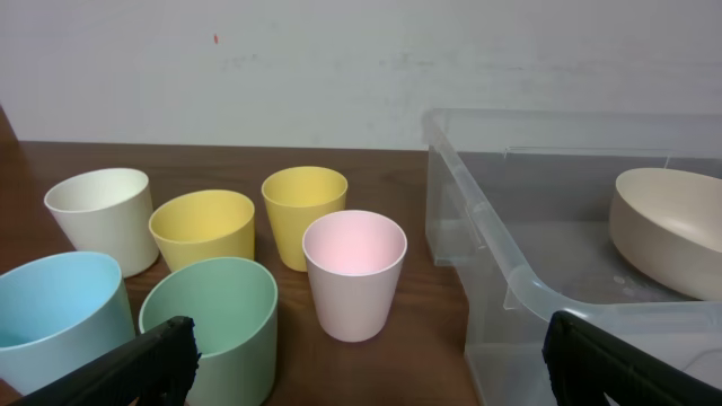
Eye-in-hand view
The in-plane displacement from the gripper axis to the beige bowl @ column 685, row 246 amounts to 26 centimeters to the right and 9 centimeters down.
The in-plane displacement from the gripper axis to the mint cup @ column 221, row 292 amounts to 10 centimeters to the left and 9 centimeters down.
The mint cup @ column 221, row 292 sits 19 centimeters from the gripper's fingertips.
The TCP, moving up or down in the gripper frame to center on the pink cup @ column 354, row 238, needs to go 9 centimeters down.
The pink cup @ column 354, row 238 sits 21 centimeters from the gripper's fingertips.
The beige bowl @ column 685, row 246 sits 33 centimeters from the gripper's fingertips.
